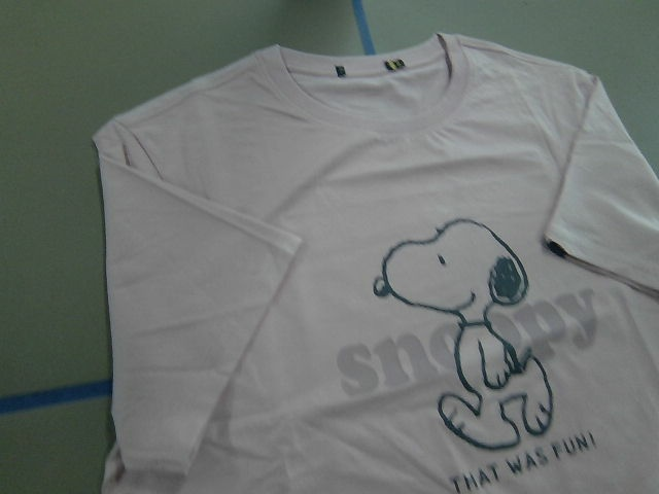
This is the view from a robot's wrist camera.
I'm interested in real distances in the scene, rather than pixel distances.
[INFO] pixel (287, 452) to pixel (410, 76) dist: 33.0cm
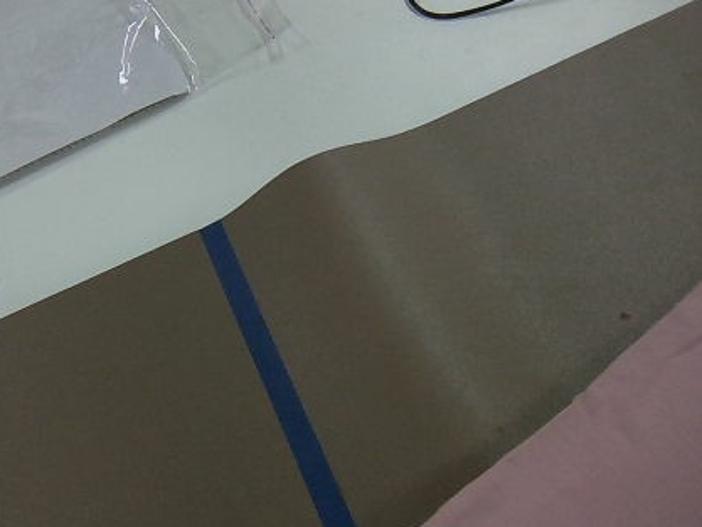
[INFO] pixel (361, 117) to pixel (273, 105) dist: 5.9cm
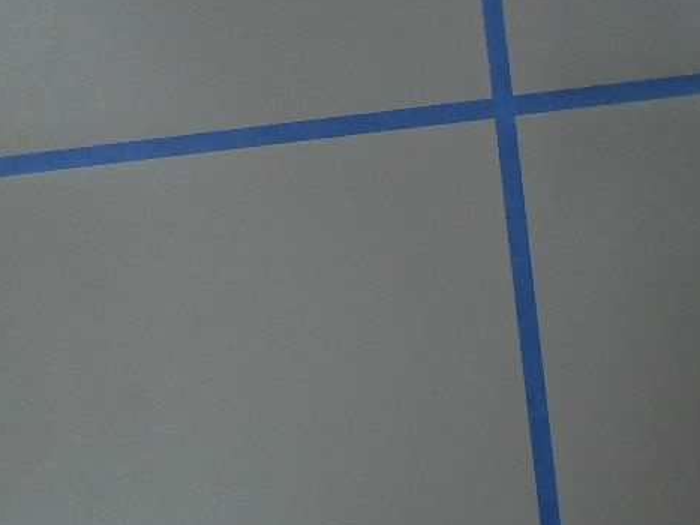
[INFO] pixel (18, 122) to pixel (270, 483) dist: 22.2cm
